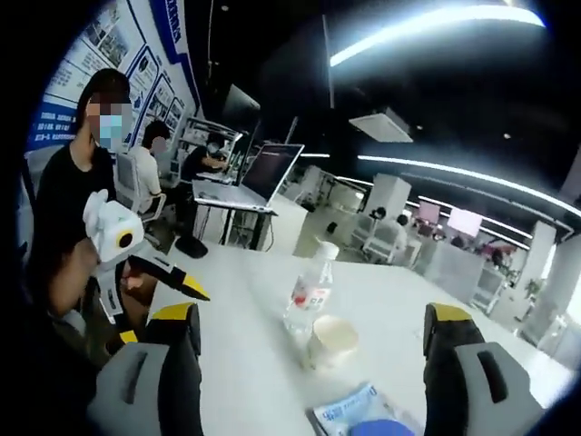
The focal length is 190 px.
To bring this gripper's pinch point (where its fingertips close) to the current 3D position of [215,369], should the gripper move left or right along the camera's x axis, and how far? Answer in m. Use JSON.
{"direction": "left", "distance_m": 0.136}

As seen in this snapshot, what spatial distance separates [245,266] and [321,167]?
523.8cm

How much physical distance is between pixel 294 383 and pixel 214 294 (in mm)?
226

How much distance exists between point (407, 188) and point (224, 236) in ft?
16.23

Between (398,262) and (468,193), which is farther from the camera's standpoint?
(468,193)

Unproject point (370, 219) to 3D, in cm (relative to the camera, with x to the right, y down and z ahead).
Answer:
(110.4, -3.5, 339.3)

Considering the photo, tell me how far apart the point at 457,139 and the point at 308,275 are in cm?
366.5

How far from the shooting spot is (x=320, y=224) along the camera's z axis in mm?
5047

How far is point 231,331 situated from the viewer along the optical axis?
259mm

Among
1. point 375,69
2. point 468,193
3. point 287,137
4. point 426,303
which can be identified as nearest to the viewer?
point 426,303

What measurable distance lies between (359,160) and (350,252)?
9.670 ft

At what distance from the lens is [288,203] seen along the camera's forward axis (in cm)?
227.1

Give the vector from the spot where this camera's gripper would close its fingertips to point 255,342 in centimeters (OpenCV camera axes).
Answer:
(-9.8, 13.8, 12.6)

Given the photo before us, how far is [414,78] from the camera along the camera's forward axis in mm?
1675

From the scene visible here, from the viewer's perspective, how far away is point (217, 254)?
487 millimetres

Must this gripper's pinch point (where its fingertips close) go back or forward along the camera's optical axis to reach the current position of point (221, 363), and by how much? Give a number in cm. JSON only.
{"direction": "forward", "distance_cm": 6.0}

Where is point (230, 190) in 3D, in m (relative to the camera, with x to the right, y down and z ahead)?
(-0.317, -0.123, 0.712)

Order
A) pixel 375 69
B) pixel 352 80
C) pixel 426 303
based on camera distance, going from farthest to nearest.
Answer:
pixel 352 80 > pixel 375 69 > pixel 426 303

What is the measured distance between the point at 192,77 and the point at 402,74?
12.048 feet

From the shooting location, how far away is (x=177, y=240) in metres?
0.43

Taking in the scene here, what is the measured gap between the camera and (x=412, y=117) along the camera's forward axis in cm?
259.0

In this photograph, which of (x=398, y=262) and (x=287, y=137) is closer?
(x=287, y=137)

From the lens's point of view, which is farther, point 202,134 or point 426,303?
point 202,134

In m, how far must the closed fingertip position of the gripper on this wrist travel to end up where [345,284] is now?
0.50

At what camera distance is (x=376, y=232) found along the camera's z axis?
3.10 meters

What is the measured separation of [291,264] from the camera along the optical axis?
0.61 m

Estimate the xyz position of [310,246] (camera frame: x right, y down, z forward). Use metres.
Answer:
(0.016, 0.468, 3.551)
